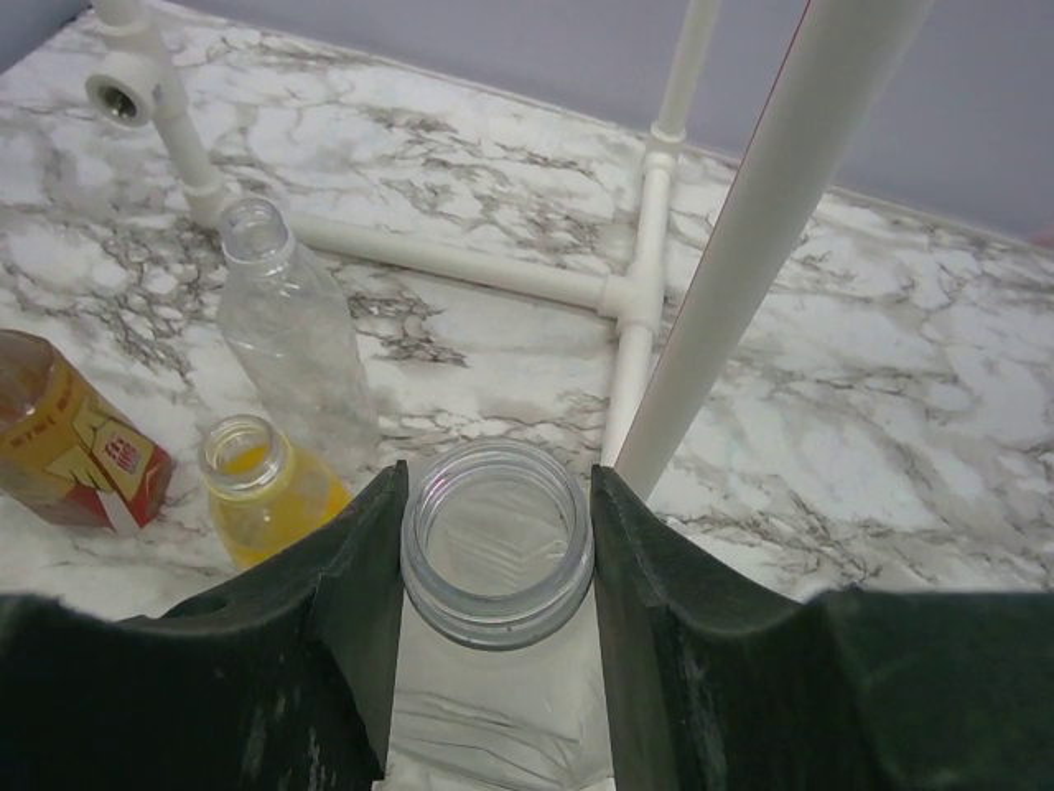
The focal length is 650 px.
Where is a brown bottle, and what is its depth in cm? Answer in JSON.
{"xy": [78, 465], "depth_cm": 33.9}
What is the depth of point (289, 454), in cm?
23.1
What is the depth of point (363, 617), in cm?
10.1
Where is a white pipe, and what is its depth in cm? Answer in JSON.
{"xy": [847, 50], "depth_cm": 14.2}
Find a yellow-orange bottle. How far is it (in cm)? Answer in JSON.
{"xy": [275, 493], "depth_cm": 22.9}
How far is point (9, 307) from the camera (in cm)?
49.2
